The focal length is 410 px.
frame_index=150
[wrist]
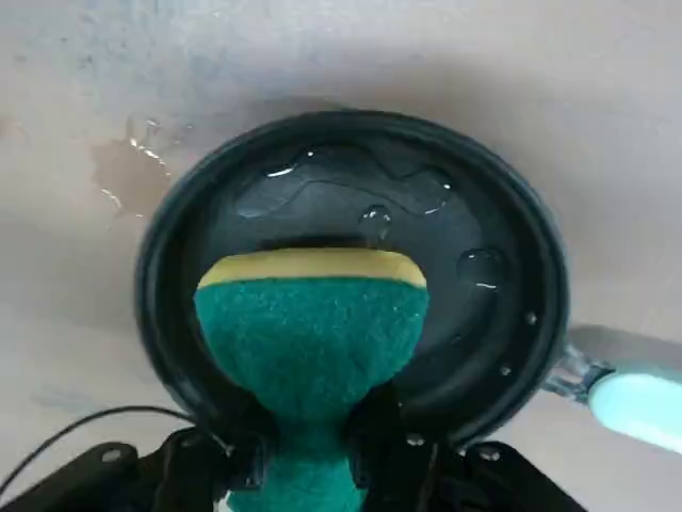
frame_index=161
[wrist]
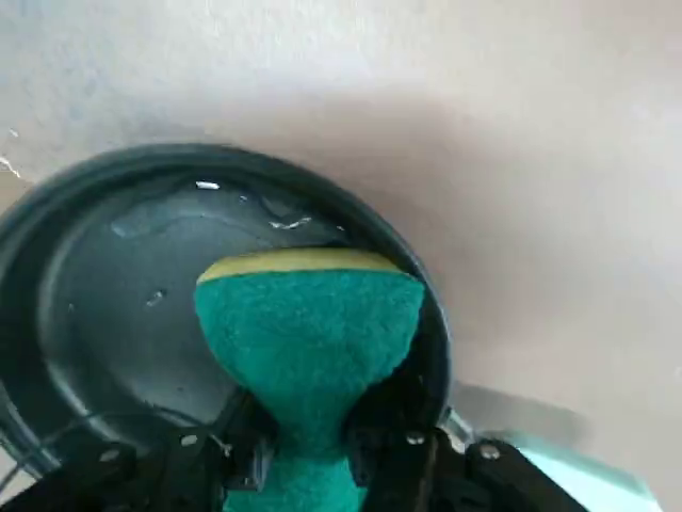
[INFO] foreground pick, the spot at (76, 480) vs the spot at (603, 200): the spot at (76, 480)
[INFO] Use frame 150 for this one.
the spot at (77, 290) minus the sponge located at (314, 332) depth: 3 in
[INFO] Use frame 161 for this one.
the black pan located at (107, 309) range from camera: 6 in
